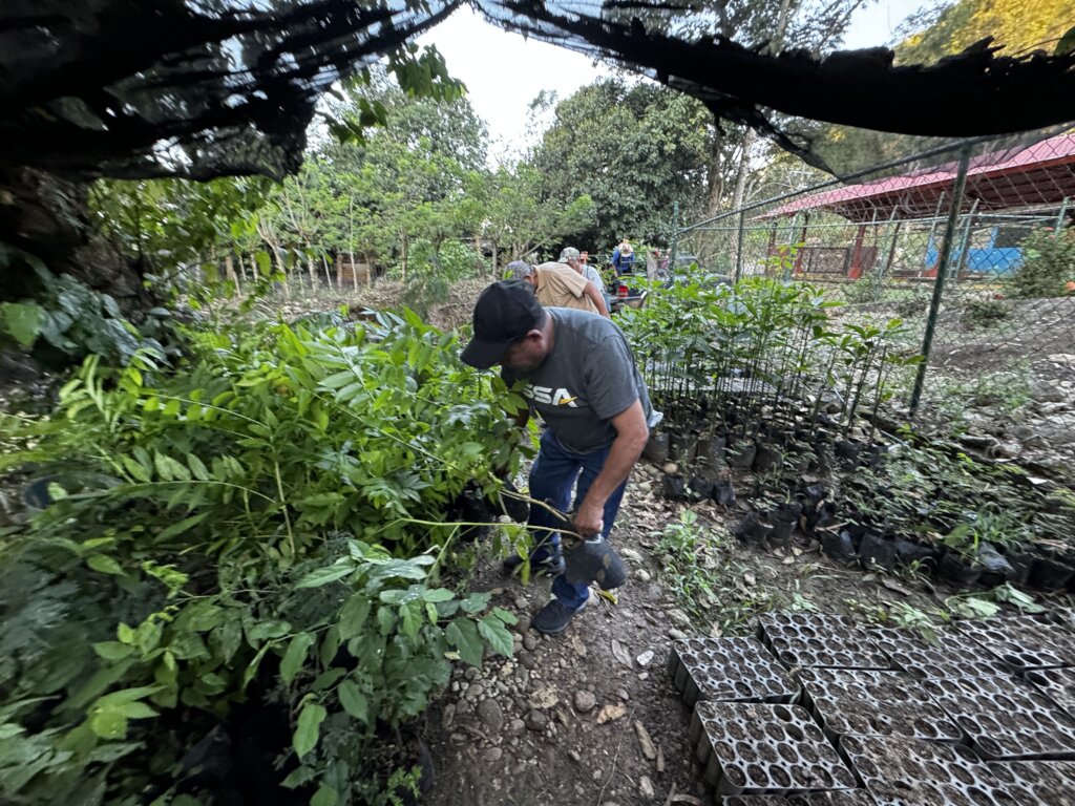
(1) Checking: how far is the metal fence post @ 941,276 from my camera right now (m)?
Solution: 3.33 meters
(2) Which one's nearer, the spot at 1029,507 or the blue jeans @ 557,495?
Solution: the blue jeans @ 557,495
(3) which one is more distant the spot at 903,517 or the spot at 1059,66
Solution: the spot at 903,517
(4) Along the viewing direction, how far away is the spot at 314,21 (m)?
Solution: 1.12 meters
